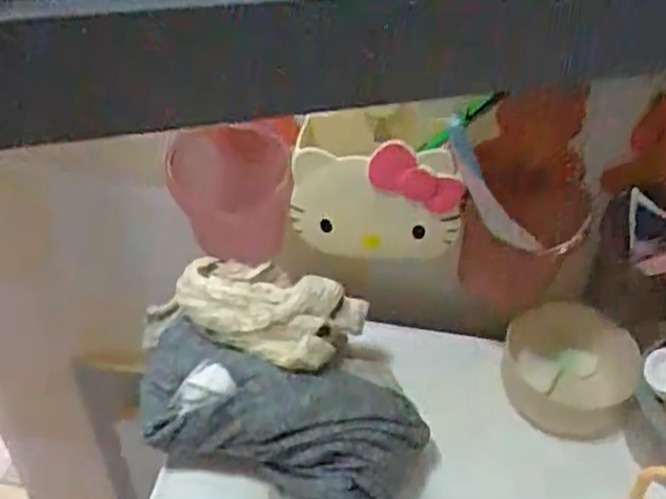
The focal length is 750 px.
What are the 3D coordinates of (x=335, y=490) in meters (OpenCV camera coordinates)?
(0.002, 0.168, 0.525)

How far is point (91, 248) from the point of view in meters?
0.863

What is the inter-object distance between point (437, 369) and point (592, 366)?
135 mm

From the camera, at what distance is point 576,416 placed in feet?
1.988

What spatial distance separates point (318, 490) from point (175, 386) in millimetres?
129

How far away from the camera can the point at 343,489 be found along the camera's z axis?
0.524 metres

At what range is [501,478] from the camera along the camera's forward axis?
614 mm

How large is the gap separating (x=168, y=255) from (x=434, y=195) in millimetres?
393

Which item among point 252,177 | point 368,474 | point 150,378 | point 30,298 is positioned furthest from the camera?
point 30,298

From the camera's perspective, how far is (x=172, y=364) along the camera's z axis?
56.4cm

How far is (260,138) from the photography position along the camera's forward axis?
60.4cm

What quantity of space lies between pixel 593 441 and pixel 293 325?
269mm

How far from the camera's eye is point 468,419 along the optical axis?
24.85 inches

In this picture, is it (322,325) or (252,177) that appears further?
(252,177)

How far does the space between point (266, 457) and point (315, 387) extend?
0.062 m

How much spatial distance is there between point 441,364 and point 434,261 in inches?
4.25

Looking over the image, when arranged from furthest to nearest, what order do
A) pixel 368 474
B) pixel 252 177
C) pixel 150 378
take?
pixel 252 177 → pixel 150 378 → pixel 368 474

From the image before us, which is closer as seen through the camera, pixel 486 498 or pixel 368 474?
pixel 368 474

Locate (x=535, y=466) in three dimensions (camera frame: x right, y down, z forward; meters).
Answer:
(0.165, 0.177, 0.609)

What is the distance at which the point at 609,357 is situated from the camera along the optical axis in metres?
0.635

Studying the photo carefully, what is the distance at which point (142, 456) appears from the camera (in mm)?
555

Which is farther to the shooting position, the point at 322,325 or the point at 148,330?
the point at 148,330

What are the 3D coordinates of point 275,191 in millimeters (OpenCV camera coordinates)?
(-48, -49, 631)
